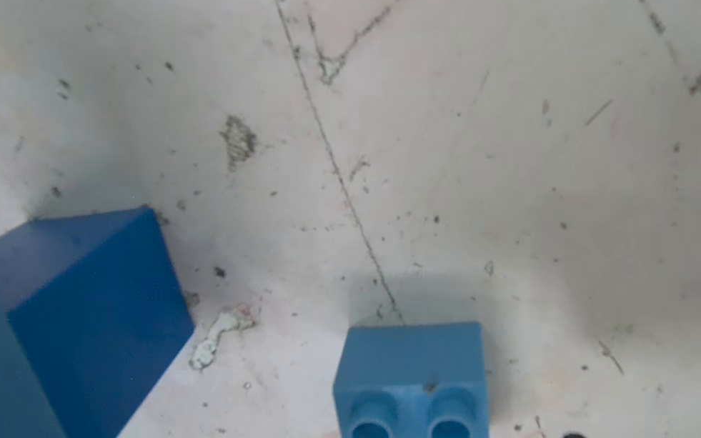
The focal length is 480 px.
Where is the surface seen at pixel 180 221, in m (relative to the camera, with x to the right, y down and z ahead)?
(-0.037, 0.000, 0.116)

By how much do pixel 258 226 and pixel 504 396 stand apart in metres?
0.07

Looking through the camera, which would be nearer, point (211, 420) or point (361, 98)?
point (361, 98)

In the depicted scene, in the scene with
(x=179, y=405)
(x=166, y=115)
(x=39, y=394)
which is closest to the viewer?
(x=39, y=394)

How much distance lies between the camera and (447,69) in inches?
3.59

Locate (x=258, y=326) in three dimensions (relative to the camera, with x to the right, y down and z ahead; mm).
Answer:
(-21, 24, 123)

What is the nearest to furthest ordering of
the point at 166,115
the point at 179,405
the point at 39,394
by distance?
the point at 39,394, the point at 166,115, the point at 179,405

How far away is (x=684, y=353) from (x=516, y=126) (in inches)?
2.64

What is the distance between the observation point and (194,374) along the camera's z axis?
133 mm

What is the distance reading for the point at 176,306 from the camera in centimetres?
12.1

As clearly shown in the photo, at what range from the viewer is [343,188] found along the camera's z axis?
0.10 metres

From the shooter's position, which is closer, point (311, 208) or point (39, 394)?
point (39, 394)

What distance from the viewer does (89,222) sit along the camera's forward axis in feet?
0.37

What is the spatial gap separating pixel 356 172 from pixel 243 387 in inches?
2.52

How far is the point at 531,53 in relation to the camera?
0.285ft

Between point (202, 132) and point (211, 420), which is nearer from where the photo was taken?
point (202, 132)

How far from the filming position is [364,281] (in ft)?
0.37

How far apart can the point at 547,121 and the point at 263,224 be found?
0.07 metres

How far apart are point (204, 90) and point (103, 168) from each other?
0.098 ft

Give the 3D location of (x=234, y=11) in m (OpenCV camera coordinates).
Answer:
(-0.022, -0.037, 0.095)

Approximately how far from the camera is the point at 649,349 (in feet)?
0.35

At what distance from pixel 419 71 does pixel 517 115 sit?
21 millimetres

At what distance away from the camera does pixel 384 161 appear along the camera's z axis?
10.1 centimetres
